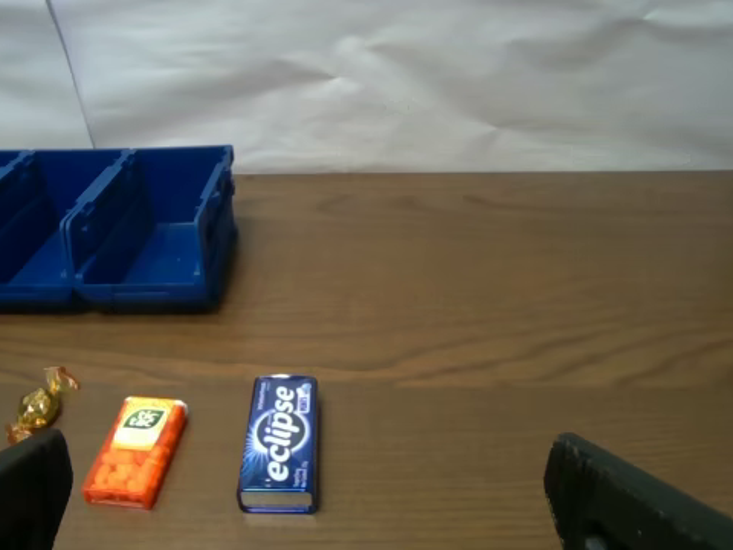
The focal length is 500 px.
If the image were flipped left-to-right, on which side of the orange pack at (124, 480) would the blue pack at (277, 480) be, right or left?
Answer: left
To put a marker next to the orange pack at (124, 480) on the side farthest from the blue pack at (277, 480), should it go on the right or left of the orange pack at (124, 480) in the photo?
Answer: left
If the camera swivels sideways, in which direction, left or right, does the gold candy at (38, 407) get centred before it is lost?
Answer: left
